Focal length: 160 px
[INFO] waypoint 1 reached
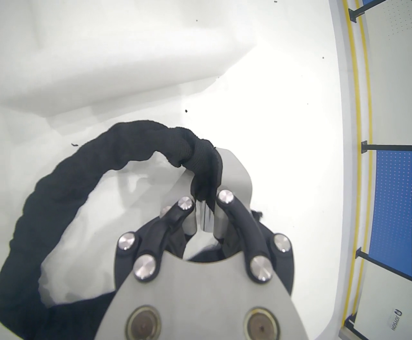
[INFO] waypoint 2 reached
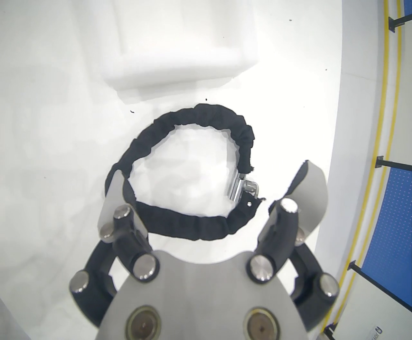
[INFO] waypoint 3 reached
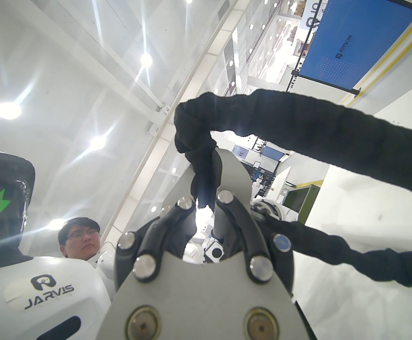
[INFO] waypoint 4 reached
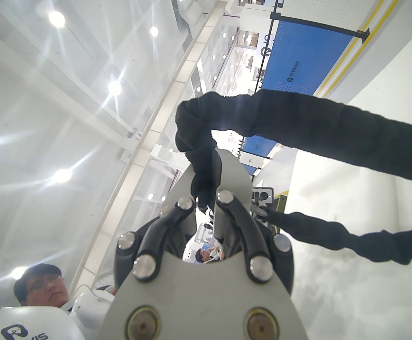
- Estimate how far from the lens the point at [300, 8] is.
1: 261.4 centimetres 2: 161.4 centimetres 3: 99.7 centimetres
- 2
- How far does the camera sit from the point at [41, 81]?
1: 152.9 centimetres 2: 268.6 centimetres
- 2
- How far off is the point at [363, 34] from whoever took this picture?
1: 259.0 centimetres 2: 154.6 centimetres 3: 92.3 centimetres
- 2
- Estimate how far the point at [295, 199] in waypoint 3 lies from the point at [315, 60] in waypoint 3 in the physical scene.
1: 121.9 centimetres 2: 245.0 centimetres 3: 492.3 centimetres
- 2
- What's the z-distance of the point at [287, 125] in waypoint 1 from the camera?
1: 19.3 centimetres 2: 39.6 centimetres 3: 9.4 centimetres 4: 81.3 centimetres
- 1
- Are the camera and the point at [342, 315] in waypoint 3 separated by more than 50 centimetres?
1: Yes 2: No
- 2
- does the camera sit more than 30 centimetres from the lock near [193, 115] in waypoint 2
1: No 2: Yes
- 1
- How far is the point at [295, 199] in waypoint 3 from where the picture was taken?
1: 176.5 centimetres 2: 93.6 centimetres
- 2
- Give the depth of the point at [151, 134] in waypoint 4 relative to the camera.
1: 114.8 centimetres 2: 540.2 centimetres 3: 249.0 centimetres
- 2
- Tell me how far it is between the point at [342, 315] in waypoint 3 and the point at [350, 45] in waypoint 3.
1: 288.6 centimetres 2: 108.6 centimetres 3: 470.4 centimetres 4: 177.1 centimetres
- 1
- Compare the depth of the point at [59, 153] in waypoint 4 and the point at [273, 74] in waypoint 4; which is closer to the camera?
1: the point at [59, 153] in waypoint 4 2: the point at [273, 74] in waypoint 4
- 2
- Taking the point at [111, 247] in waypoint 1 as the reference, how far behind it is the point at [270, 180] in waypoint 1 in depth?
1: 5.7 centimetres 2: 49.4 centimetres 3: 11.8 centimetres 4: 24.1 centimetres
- 1
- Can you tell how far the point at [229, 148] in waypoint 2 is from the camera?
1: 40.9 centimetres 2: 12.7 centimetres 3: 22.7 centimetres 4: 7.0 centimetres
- 3
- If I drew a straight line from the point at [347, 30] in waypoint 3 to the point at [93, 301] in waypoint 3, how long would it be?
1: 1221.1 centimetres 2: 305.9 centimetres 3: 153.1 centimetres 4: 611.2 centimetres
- 2
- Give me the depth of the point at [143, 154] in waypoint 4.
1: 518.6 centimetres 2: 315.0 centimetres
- 1
